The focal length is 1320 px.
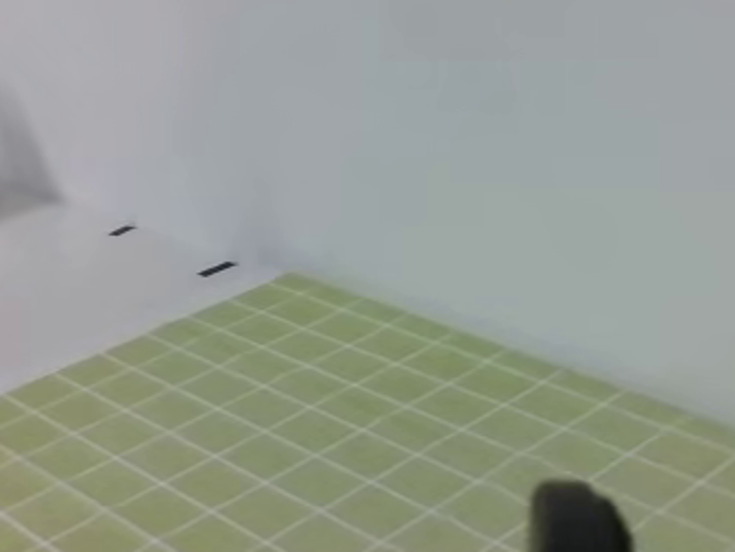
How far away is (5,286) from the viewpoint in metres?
1.081

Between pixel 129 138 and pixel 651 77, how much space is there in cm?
55.1

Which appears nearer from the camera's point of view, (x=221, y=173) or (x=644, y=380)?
(x=644, y=380)

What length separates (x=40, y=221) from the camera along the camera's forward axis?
1.229 metres

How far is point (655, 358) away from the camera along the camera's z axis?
0.827m

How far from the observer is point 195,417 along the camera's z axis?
2.765ft

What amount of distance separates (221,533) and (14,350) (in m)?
0.315

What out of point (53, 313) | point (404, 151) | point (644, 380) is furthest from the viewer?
point (53, 313)

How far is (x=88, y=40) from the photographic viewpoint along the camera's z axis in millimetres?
1164

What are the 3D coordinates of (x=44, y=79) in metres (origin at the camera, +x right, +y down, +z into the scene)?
(-0.300, -0.183, 1.238)

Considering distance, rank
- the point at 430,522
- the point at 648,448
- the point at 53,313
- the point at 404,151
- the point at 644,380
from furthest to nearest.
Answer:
the point at 53,313 > the point at 404,151 > the point at 644,380 > the point at 648,448 > the point at 430,522

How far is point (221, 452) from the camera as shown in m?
0.798

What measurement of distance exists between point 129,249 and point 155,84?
14.5 cm

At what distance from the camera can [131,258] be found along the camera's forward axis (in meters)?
1.123

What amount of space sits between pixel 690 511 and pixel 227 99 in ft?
1.695

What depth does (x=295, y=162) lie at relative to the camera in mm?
1017

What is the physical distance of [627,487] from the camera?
0.739m

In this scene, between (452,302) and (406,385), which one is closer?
(406,385)

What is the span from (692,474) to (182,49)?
55.1 centimetres

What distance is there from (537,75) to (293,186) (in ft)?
0.878

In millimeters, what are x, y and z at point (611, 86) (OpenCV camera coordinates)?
(144, -112, 785)

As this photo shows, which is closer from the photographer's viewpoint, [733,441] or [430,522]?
[430,522]

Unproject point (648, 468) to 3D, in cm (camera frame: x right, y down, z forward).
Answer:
(16.0, 10.9, 75.5)
